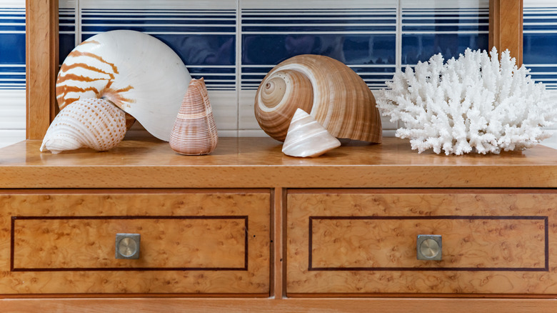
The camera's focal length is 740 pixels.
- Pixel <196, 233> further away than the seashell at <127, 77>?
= no
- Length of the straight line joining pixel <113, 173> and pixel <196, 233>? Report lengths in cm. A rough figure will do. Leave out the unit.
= 11
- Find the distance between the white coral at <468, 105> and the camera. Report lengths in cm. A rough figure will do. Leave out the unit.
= 85
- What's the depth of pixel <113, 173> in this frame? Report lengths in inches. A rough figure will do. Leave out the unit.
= 31
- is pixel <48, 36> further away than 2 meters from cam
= no
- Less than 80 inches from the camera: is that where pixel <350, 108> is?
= yes
